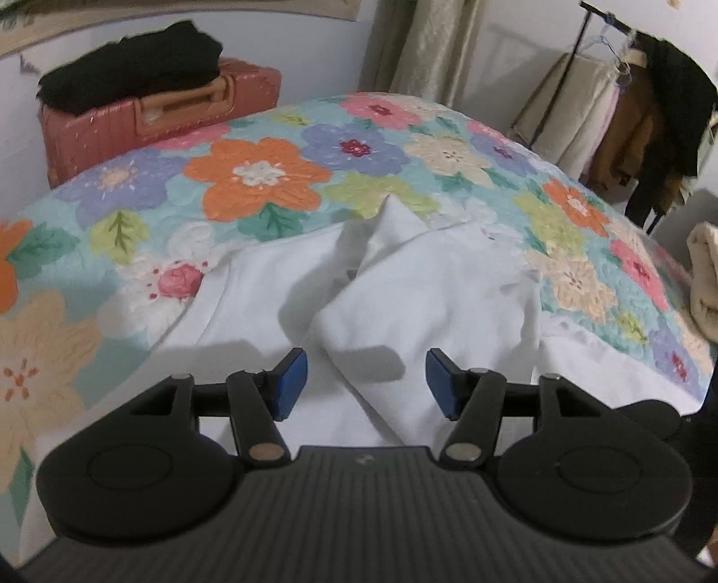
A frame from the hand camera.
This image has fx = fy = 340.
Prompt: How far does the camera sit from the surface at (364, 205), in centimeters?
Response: 36.3 cm

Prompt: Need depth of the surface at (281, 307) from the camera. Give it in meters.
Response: 0.227 m

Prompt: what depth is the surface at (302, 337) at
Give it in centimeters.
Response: 21.5 cm

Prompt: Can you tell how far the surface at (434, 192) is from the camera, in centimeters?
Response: 42.7 cm

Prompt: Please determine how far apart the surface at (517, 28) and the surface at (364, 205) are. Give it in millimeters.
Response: 1273 mm

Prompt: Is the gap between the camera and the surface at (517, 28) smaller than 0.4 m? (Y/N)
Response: N

